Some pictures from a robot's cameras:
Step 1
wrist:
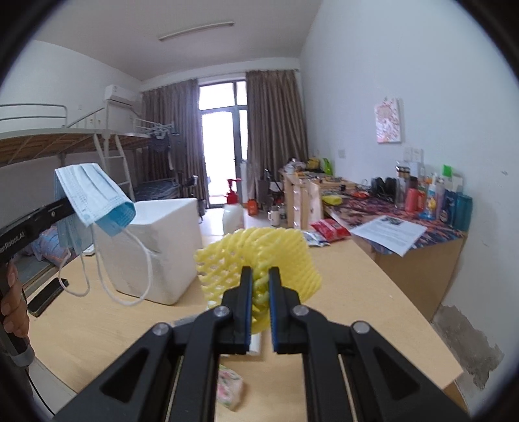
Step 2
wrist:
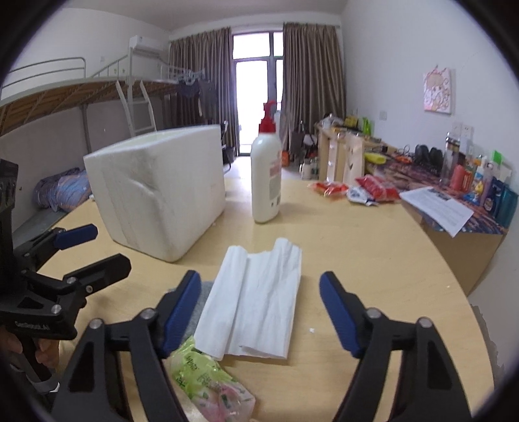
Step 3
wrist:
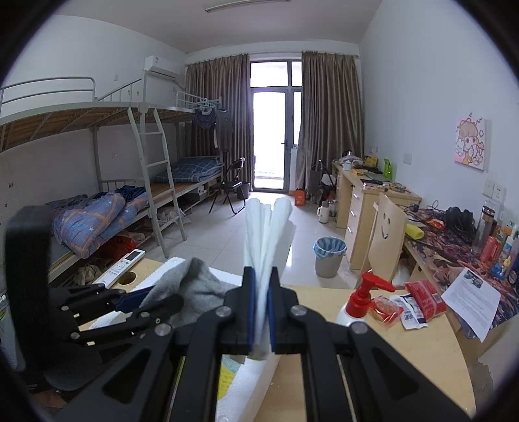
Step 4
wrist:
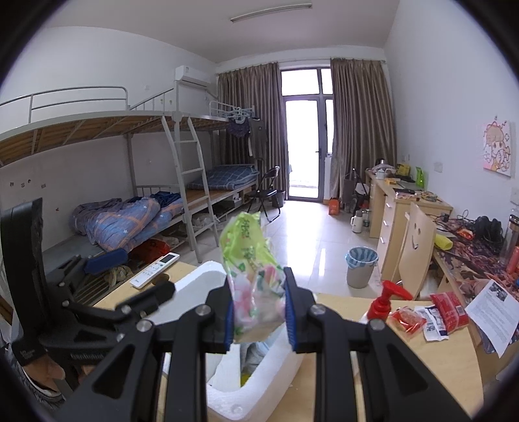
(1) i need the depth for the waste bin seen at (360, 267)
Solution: 1.342m
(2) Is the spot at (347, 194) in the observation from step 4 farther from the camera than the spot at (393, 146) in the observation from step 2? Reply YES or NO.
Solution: YES
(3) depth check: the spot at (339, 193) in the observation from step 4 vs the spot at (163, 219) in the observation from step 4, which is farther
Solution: the spot at (339, 193) in the observation from step 4
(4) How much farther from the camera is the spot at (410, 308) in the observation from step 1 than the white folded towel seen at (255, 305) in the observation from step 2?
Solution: 0.090m
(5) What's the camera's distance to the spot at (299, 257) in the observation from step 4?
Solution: 1.966m
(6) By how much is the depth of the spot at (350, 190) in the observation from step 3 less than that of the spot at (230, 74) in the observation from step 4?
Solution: 1.083m
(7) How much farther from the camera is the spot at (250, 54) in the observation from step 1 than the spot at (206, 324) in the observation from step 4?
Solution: 2.764m
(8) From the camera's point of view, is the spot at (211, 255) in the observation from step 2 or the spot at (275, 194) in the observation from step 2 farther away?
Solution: the spot at (275, 194) in the observation from step 2
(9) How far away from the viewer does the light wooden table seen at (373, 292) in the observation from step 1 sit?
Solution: 0.318m
